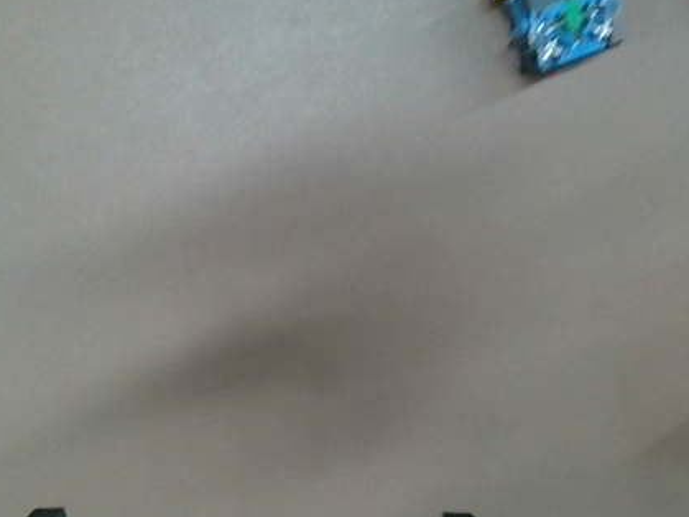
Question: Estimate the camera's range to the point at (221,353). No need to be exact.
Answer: The z-distance from the camera to the point at (221,353) is 31 cm.

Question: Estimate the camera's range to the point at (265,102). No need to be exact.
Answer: The z-distance from the camera to the point at (265,102) is 28 cm.

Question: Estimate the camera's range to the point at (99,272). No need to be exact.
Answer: The z-distance from the camera to the point at (99,272) is 29 cm.

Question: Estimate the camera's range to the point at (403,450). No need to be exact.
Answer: The z-distance from the camera to the point at (403,450) is 32 cm.

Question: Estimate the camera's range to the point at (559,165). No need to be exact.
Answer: The z-distance from the camera to the point at (559,165) is 30 cm.

